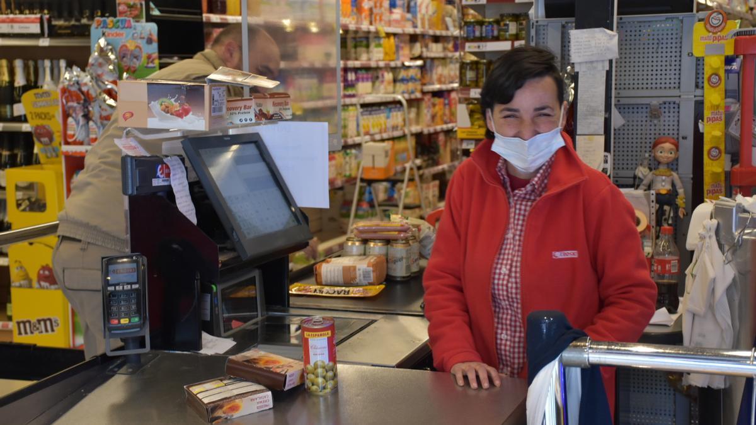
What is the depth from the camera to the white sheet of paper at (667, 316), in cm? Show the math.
Edge pixels: (651, 318), (681, 314)
Actual span parallel to the image plane ≈ 11.6 cm
Apparent span = sqrt((681 - 651)^2 + (318 - 314)^2) = 30 px
Focal length ≈ 860 px
Distance from the camera = focal length * actual span / apparent span = 860 * 11.6 / 30 = 332.5 cm
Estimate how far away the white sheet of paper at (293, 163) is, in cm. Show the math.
Edge pixels: (229, 131), (328, 131)
Actual span parallel to the image plane ≈ 33.7 cm
Apparent span = 328 - 229 = 99 px
Distance from the camera = focal length * actual span / apparent span = 860 * 33.7 / 99 = 292.7 cm
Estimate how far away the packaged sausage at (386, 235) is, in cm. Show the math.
Edge pixels: (353, 235), (412, 233)
Actual span parallel to the image plane ≈ 24.0 cm
Apparent span = sqrt((412 - 353)^2 + (235 - 233)^2) = 59 px
Distance from the camera = focal length * actual span / apparent span = 860 * 24.0 / 59 = 349.8 cm
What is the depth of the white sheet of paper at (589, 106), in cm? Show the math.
Edge pixels: (592, 70), (589, 135)
Actual span parallel to the image plane ≈ 30.9 cm
Apparent span = sqrt((592 - 589)^2 + (135 - 70)^2) = 65 px
Distance from the camera = focal length * actual span / apparent span = 860 * 30.9 / 65 = 408.8 cm
